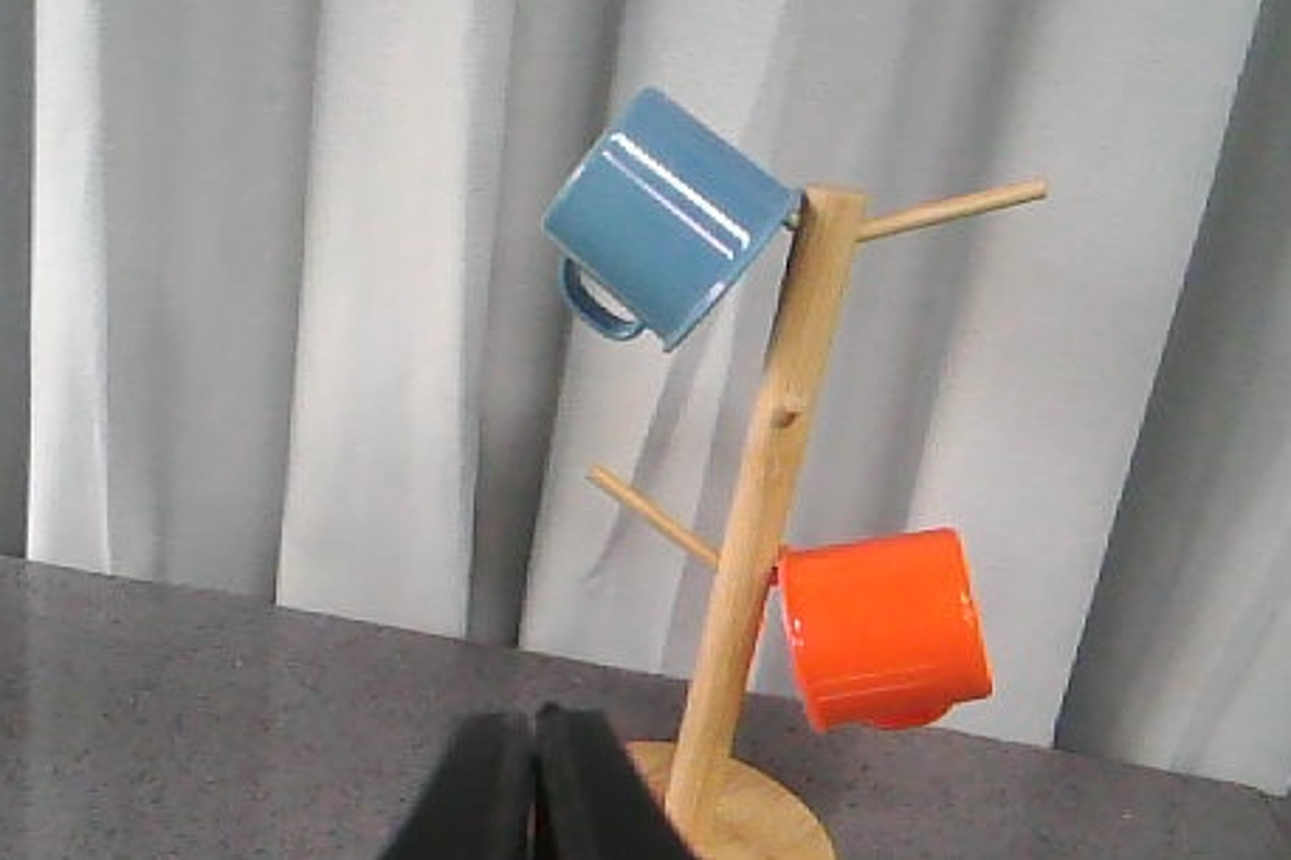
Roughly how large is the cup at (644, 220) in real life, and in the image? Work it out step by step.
True span ≈ 6.6 cm
Opposite edges: (575, 169), (729, 284)
Apparent span = √((729 − 575)² + (284 − 169)²) = 192 px
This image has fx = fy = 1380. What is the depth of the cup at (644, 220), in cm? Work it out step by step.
Distance = focal length × true span / apparent span = 1380 × 6.6 / 192 = 47.4 cm
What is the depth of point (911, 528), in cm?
68.5
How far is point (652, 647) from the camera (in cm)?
72.6
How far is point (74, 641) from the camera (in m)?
0.682
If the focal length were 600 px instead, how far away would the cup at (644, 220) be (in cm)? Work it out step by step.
Distance = focal length × true span / apparent span = 600 × 6.6 / 192 = 20.6 cm
